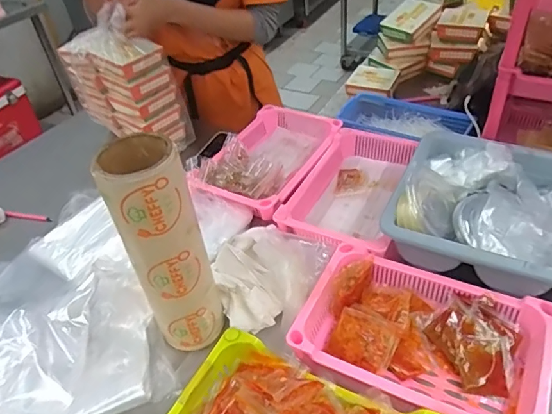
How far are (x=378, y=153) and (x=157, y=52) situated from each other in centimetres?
48.6

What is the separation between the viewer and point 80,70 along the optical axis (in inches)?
36.23

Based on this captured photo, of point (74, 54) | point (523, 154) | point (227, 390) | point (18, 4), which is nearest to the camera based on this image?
point (227, 390)

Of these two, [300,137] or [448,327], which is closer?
[448,327]

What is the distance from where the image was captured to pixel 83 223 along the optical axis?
2.740ft

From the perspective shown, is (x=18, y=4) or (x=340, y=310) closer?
(x=340, y=310)

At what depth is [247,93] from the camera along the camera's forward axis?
3.644ft

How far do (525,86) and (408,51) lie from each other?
1.364 ft

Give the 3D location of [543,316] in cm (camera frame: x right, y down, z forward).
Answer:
(34.4, 14.1, 59.5)

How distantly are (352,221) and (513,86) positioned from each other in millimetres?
344

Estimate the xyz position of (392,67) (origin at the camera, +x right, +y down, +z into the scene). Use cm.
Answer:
(28.5, -34.0, 112.9)

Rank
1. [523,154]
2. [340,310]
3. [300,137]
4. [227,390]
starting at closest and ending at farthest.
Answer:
[227,390], [340,310], [523,154], [300,137]

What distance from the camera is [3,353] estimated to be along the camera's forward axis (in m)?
0.66

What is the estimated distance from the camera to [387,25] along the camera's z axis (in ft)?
3.65

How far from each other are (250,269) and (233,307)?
0.213 feet

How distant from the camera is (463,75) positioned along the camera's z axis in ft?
3.65

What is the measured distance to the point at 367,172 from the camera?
0.91 meters

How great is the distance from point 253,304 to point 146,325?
0.15 meters

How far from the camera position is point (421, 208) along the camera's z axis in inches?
26.77

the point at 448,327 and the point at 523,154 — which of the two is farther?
the point at 523,154

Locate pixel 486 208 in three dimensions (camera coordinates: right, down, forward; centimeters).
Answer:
(31.3, 0.2, 68.6)

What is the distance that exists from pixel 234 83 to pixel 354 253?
57.7 centimetres

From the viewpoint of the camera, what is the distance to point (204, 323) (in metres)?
0.63
